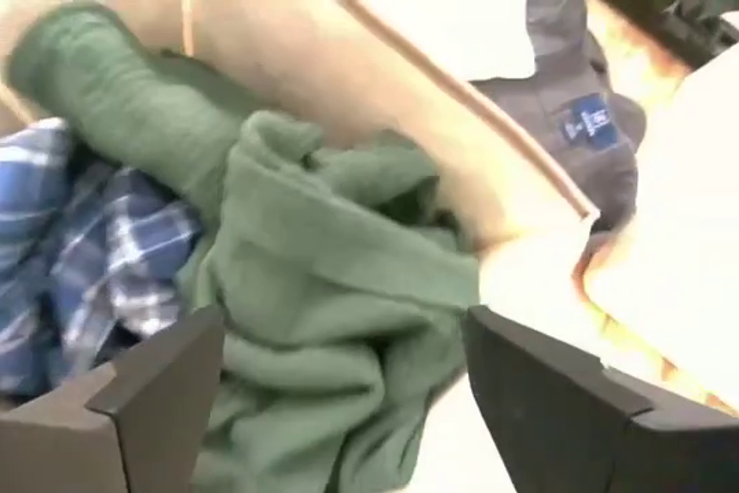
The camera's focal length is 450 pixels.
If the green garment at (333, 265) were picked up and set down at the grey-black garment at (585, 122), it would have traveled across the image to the right.
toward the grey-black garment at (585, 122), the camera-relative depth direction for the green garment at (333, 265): farther
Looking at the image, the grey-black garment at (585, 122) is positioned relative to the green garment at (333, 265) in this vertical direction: up.
